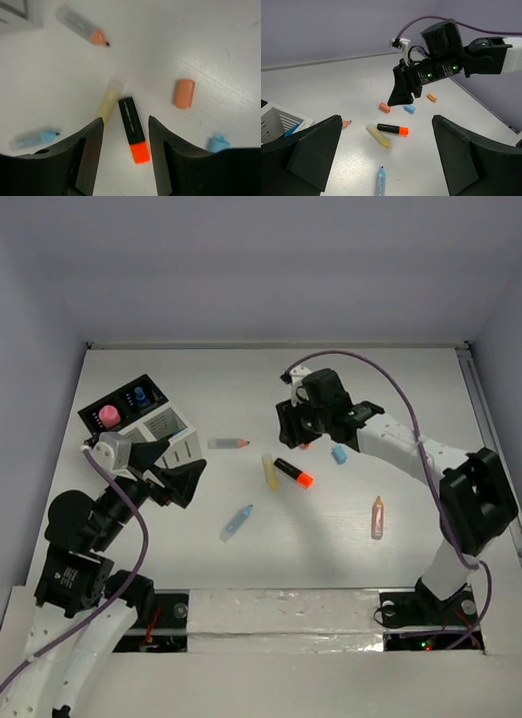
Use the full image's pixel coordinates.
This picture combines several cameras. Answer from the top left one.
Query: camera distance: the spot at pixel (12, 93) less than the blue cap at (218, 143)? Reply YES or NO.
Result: NO
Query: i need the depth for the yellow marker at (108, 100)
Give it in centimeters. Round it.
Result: 26 cm
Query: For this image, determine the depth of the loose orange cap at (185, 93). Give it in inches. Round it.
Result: 9 in
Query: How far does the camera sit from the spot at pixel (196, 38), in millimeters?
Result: 232 mm
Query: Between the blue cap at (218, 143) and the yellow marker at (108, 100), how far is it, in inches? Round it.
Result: 7 in
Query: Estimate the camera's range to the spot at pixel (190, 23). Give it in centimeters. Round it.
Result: 23 cm
